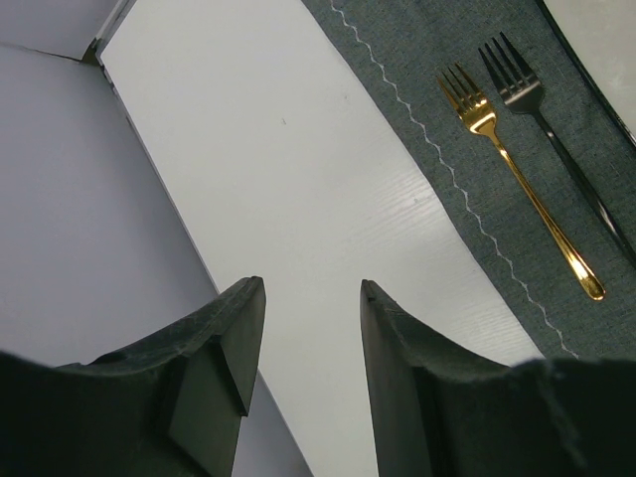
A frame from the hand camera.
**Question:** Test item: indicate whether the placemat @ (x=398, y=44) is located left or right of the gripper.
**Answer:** Right.

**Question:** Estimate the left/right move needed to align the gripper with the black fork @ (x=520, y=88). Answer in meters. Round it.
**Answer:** Right: 0.15 m.

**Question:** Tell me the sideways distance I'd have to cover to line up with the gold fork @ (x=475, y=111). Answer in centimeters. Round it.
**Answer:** Right: 12 cm.

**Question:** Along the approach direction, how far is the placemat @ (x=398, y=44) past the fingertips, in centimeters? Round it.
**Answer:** 26 cm.

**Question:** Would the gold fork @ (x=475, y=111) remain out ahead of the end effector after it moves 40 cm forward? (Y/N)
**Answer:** N.

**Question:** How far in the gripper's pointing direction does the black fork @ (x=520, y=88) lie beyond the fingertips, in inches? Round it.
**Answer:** 8 in.

